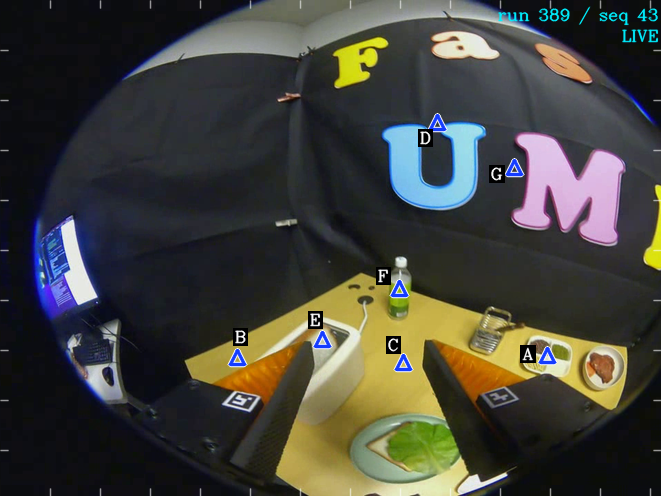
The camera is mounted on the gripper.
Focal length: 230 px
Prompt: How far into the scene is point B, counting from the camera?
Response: 503 mm.

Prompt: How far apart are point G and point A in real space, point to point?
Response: 578 mm.

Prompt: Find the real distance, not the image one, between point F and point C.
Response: 225 mm.

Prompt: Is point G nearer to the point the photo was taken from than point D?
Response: Yep.

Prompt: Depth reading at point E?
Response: 368 mm.

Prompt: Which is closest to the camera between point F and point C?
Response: Point C.

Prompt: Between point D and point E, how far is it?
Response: 715 mm.

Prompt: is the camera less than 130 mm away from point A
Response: Nope.

